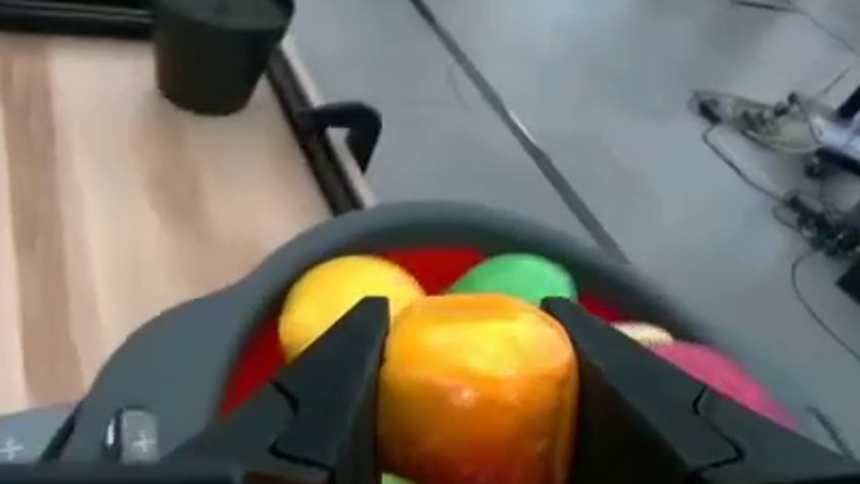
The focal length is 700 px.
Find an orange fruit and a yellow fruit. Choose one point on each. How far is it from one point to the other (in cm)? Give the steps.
Orange fruit: at (476, 397), depth ≈ 8.2 cm
Yellow fruit: at (353, 278), depth ≈ 20.3 cm
Difference in the image plane ≈ 2.3 cm
Depth difference = 20.3 - 8.2 = 12.1 cm
Distance = √(difference in the image plane² + depth difference²) = √(2.3² + 12.1²) = 12.3 cm
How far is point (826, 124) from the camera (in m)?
3.145
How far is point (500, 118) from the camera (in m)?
2.526
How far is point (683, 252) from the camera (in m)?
2.285
